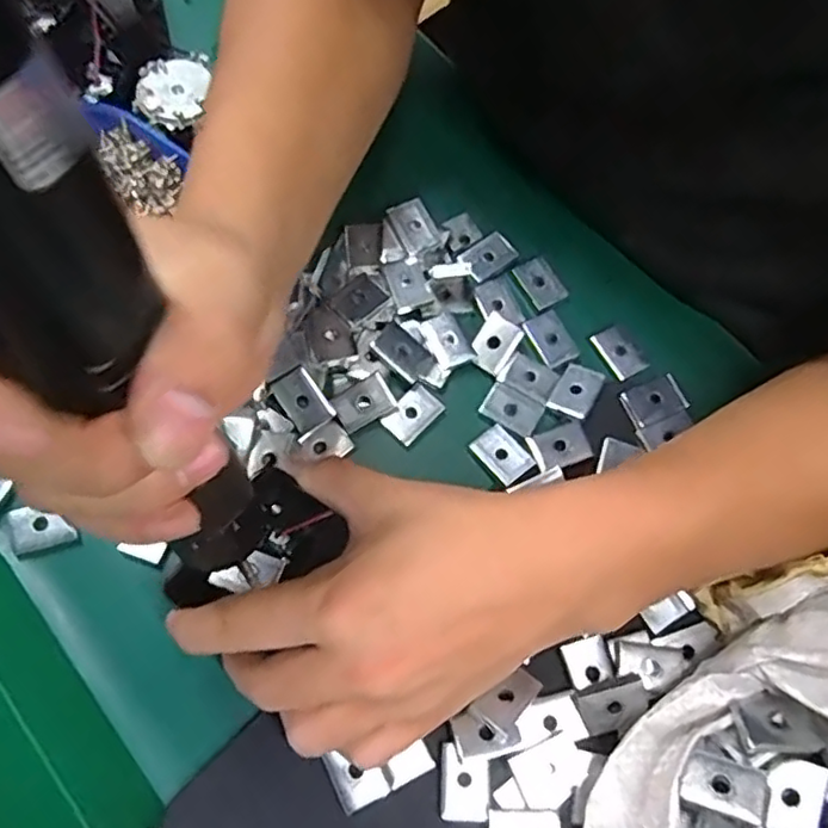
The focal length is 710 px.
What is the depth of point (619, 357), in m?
0.36
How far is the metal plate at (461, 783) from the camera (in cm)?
28.6
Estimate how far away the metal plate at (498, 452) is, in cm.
33.9
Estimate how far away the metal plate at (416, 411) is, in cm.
34.8
